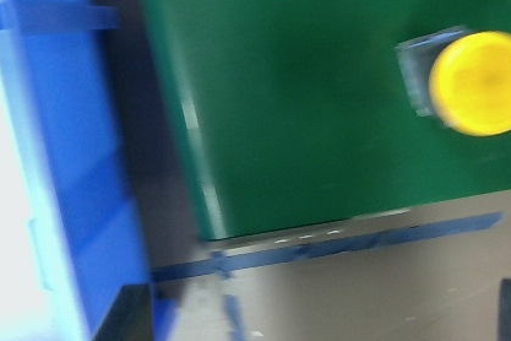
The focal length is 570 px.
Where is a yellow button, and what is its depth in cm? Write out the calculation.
Position in the image: (487, 84)
Edge pixels: (486, 32), (486, 135)
Span in pixels = 135 − 32 = 103 px
Actual span ≈ 4.4 cm
Distance from the camera = focal length × actual span / span in pixels = 570 × 4.4 / 103 = 24.3 cm
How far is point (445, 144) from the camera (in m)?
0.287
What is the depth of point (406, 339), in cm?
37.6
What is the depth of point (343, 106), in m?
0.285
